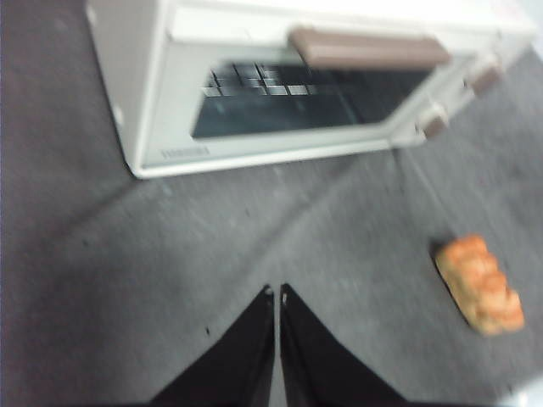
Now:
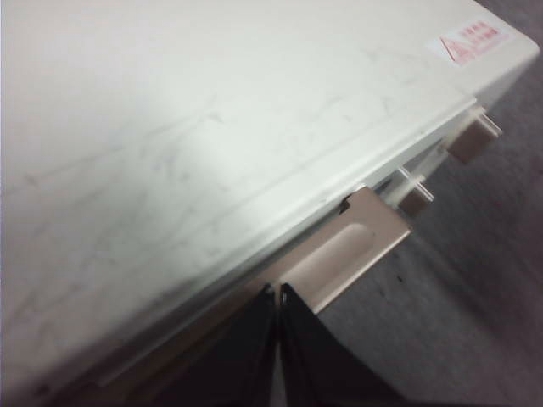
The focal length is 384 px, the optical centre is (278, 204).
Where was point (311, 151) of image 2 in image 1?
out of view
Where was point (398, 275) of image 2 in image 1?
[400, 186]
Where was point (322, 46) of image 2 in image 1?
out of view
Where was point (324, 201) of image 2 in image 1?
[418, 21]
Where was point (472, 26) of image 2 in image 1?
[506, 0]
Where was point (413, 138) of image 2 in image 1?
[464, 22]
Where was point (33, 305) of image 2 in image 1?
out of view
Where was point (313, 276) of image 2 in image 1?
[405, 45]
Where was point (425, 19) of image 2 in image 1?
out of view
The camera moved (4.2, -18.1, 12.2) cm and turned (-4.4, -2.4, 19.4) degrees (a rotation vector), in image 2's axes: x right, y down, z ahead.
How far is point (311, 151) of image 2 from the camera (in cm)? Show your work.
Match in image 1: out of view, so can't triangulate
Depth by eye: about 14.5 cm
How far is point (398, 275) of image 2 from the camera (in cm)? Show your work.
Match in image 1: (400, 186)
Lens distortion: small
With the camera's turn undone = (400, 186) rotated by (4.4, 2.4, -19.4) degrees = (401, 113)
Disparity in y = 113 - 275 = -162 px
Pixels from centre = 113 - 204 = -91 px
Depth = (focal length * move down - pixels from centre * move ahead) / disparity = (384 * (-18.1) - (-91) * 12.2) / (-162) = (-6950.4 - (-1110.2)) / (-162) = -5840.2 / (-162) = 36.1 cm
